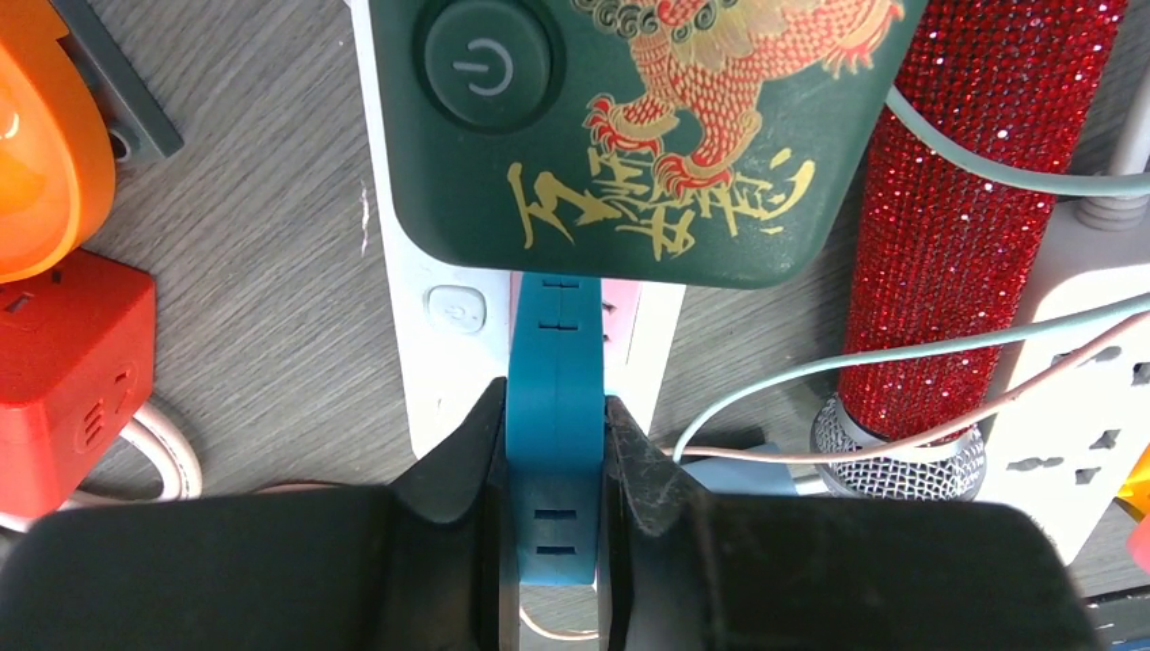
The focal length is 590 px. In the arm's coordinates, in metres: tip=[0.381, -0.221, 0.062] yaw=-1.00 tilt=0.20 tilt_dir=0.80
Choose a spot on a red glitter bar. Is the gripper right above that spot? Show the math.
Red glitter bar: at (1004, 61)
Where the gripper would land: (562, 399)
Offset right in the image ≈ 0.083 m
Offset up in the image ≈ 0.079 m
Image right, in the arm's axes = (cos(yaw), sin(yaw)) = (cos(-1.00), sin(-1.00)) = (0.540, -0.841)
Image up, in the arm's axes = (-sin(yaw), cos(yaw)) = (0.841, 0.540)
Move = offset right · image right + offset up · image up = 0.083 · (0.540, -0.841) + 0.079 · (0.841, 0.540) = (0.111, -0.027) m
New position = tip + move = (0.381, -0.221) + (0.111, -0.027) = (0.492, -0.248) m
Distance to move = √(0.111² + (-0.027)²) = 0.114 m
Lined up (within 0.02 m)? 0.114 ≥ 0.02, so no
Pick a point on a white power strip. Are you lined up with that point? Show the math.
White power strip: at (1067, 440)
Where the gripper would land: (562, 399)
Offset right in the image ≈ 0.159 m
Offset up in the image ≈ -0.034 m
Image right, in the arm's axes = (cos(yaw), sin(yaw)) = (cos(-1.00), sin(-1.00)) = (0.540, -0.841)
Image up, in the arm's axes = (-sin(yaw), cos(yaw)) = (0.841, 0.540)
Move = offset right · image right + offset up · image up = 0.159 · (0.540, -0.841) + (-0.034) · (0.841, 0.540) = (0.057, -0.152) m
New position = tip + move = (0.381, -0.221) + (0.057, -0.152) = (0.438, -0.373) m
Distance to move = √(0.057² + (-0.152)²) = 0.162 m
Lined up (within 0.02 m)? 0.162 ≥ 0.02, so no
